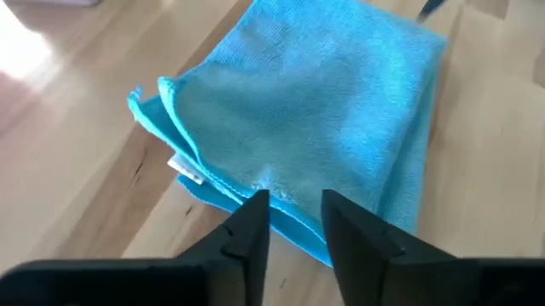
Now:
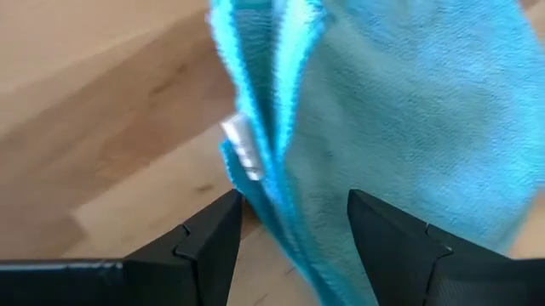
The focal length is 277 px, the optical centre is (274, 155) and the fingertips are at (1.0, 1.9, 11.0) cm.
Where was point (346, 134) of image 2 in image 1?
[255, 132]
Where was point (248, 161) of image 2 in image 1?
[191, 175]
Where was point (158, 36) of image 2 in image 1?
[126, 141]
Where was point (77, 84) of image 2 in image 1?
[94, 190]
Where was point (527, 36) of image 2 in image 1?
[352, 6]
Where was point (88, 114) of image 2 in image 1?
[107, 201]
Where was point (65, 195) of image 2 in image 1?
[114, 249]
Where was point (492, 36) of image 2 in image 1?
[331, 19]
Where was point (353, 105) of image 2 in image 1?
[253, 114]
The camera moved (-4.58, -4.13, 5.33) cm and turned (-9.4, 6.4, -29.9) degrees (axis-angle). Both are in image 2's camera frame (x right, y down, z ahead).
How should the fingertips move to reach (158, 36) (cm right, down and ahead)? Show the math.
Same point in image 1: (126, 141)
Lens distortion: small
With the camera's turn undone = (126, 141) rotated by (9.4, -6.4, 29.9) degrees = (120, 4)
Parallax in x = 120 − 158 = -38 px
Pixels from centre = 120 − 274 = -154 px
Depth = (focal length × move right − pixels from centre × move ahead) / parallax = (277 × (-4.58) − (-154) × 5.33) / (-38) = (-1268.66 − (-820.82)) / (-38) = -447.84 / (-38) = 11.8 cm
Right of the camera = (x − centre x) × depth / focal length = (158 − 274) × 11.8 / 277 = -4.9 cm
Down from the camera = (y − centre y) × depth / focal length = (36 − 155) × 11.8 / 277 = -5.1 cm
From the fingertips = (right, down, depth) − fingertips = (-4.9, -5.1, 11.8) − (1.0, 1.9, 11.0) = (-5.9, -7.0, 0.8) cm
Between the fingers? no
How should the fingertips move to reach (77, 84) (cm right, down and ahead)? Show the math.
Same point in image 1: (94, 190)
Lens distortion: small
With the camera's turn undone = (94, 190) rotated by (9.4, -6.4, 29.9) degrees = (63, 34)
Parallax in y = 34 − 84 = -50 px
Pixels from centre = 34 − 155 = -121 px
Depth = (focal length × move down − pixels from centre × move ahead) / parallax = (277 × (-4.13) − (-121) × 5.33) / (-50) = (-1144.01 − (-644.93)) / (-50) = -499.08 / (-50) = 10.0 cm
Right of the camera ≈ -7.3 cm
Down from the camera ≈ -2.6 cm
From the fingertips = (right, down, depth) − fingertips = (-7.3, -2.6, 10.0) − (1.0, 1.9, 11.0) = (-8.3, -4.5, -1.0) cm
Between the fingers? no
